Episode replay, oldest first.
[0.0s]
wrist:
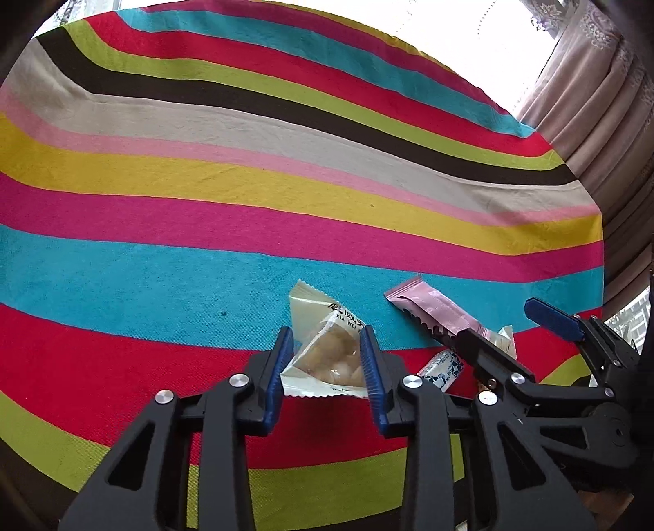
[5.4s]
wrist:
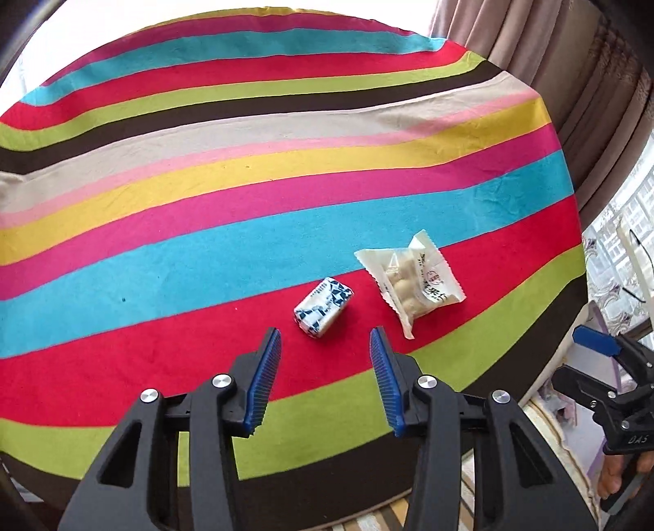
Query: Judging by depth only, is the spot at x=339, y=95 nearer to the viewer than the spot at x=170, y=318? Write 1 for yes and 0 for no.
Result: 0
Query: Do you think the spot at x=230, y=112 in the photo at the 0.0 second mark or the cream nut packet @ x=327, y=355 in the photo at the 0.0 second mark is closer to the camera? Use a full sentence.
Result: Comparing how far the spot at x=230, y=112 in the photo at the 0.0 second mark and the cream nut packet @ x=327, y=355 in the photo at the 0.0 second mark are from the camera, the nearer is the cream nut packet @ x=327, y=355 in the photo at the 0.0 second mark.
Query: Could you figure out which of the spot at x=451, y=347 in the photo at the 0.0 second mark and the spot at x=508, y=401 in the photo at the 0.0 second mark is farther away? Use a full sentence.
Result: Checking the spot at x=451, y=347 in the photo at the 0.0 second mark against the spot at x=508, y=401 in the photo at the 0.0 second mark, the farther from the camera turns out to be the spot at x=451, y=347 in the photo at the 0.0 second mark.
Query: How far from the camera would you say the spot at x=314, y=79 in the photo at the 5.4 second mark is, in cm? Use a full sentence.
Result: The distance between the camera and the spot at x=314, y=79 in the photo at the 5.4 second mark comes out to 30.8cm.
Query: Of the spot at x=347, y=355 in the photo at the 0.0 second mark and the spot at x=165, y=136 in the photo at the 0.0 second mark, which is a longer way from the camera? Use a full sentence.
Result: Between the spot at x=347, y=355 in the photo at the 0.0 second mark and the spot at x=165, y=136 in the photo at the 0.0 second mark, the more distant from the lens is the spot at x=165, y=136 in the photo at the 0.0 second mark.
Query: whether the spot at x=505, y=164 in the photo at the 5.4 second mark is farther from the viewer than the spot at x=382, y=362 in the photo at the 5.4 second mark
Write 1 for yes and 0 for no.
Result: 1
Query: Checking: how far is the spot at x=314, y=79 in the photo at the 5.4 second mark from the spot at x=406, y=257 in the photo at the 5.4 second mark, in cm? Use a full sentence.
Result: distance from the spot at x=314, y=79 in the photo at the 5.4 second mark to the spot at x=406, y=257 in the photo at the 5.4 second mark is roughly 33.1cm
